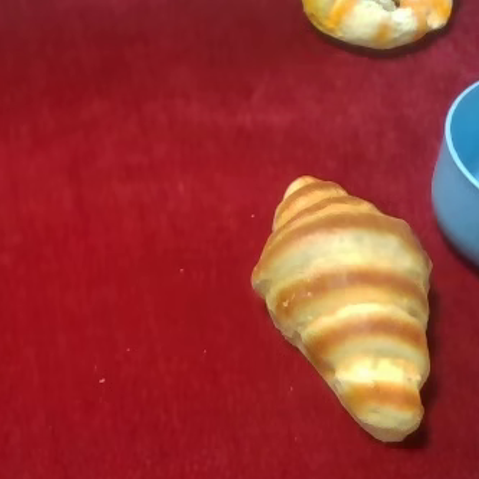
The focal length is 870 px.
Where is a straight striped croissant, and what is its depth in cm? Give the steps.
Location: (340, 275)
Edges: (302, 350), (422, 247)
Span in pixels = sqrt((422 - 302)^2 + (350 - 247)^2) = 158 px
Actual span: about 7.1 cm
Distance = focal length * actual span / span in pixels = 870 * 7.1 / 158 = 39.1 cm
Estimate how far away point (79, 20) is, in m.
0.578
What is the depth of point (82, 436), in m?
0.385
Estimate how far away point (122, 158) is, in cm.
49.9
